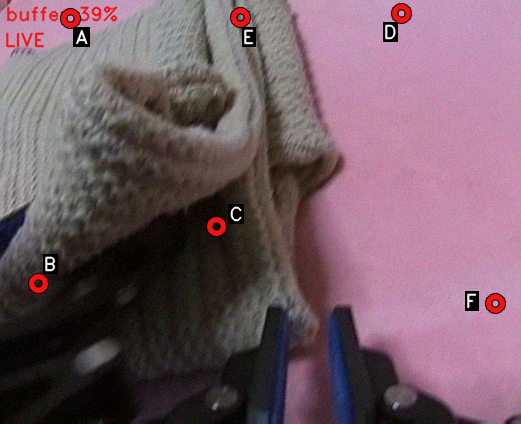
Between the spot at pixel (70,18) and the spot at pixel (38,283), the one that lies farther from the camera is the spot at pixel (70,18).
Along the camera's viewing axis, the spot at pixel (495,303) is 12.6cm out.
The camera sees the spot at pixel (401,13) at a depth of 24.5cm.
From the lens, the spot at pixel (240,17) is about 23.8cm away.
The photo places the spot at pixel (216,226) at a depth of 14.6cm.
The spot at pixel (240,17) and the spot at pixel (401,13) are 11.2cm apart.
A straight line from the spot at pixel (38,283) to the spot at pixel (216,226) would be 6.7cm long.
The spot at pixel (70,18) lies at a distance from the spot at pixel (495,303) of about 68.3cm.
